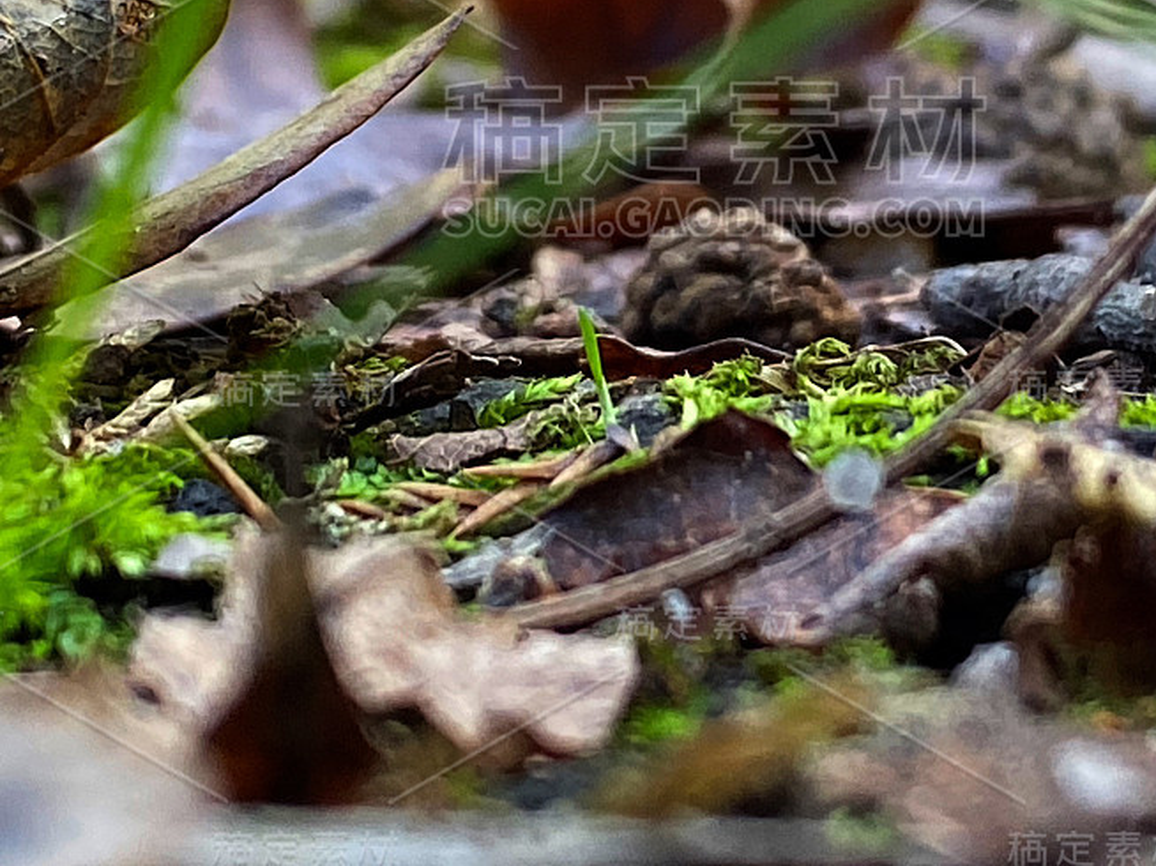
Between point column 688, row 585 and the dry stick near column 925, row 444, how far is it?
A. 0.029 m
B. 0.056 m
A.
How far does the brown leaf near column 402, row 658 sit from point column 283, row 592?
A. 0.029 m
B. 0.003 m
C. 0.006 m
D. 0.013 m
A.
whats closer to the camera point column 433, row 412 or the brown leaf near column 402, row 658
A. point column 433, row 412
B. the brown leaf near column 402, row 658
B.
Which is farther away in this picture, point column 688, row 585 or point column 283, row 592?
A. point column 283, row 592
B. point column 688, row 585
B.
